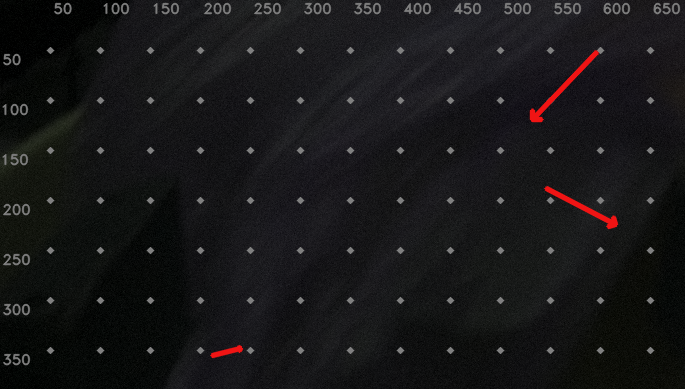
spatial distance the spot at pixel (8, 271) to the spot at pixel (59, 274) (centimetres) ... 16.6
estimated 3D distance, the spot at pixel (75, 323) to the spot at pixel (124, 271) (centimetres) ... 1.3
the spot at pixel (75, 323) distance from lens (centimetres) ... 6.9
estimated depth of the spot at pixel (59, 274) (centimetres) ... 7.6
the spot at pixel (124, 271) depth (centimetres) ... 8.2
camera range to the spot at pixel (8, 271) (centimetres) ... 22.4
